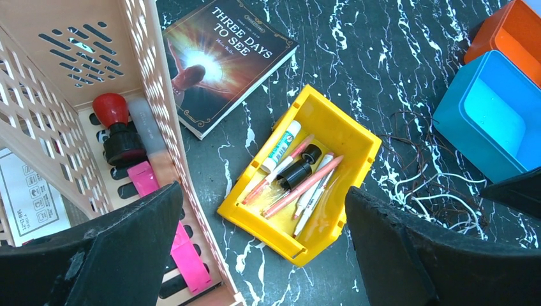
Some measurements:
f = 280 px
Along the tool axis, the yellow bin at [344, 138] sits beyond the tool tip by 6.6 in.
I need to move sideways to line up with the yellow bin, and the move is 4.2 in right.
